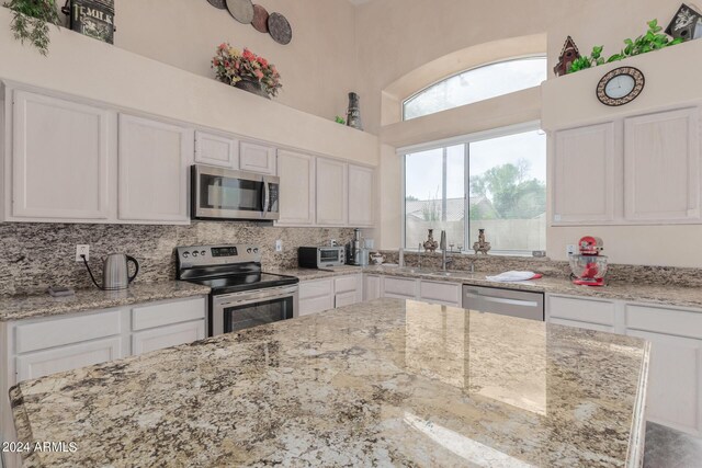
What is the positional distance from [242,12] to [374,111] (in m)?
1.88

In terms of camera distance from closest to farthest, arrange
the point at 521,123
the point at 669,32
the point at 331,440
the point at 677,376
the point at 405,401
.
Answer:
the point at 331,440
the point at 405,401
the point at 677,376
the point at 669,32
the point at 521,123

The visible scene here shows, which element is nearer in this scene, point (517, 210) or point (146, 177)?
point (146, 177)

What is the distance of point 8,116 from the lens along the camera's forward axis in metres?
2.03

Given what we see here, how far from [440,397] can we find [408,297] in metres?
2.83

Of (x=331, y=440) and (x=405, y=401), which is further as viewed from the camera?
(x=405, y=401)

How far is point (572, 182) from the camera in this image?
2891 millimetres

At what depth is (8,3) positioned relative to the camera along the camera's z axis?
2215 millimetres

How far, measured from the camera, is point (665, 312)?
2166mm

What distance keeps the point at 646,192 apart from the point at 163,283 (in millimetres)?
3713

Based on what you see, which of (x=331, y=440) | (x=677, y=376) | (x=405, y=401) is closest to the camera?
(x=331, y=440)

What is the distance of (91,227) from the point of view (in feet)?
8.50

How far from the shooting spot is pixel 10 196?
2039 mm

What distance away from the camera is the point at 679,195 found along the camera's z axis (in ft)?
8.05

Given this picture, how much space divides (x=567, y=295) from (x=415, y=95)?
3287mm

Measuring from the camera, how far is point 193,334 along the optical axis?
2475mm

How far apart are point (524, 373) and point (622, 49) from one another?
3.21 meters

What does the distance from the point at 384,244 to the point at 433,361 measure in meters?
3.55

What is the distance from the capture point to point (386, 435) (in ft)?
2.04

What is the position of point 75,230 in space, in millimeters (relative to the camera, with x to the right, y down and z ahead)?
(-1965, -23, 2520)

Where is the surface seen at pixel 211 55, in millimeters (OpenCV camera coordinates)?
(-1330, -1700, 3363)

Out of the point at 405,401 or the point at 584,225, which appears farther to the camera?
the point at 584,225

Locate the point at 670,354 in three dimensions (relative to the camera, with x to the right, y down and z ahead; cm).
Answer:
(194, 73, 215)
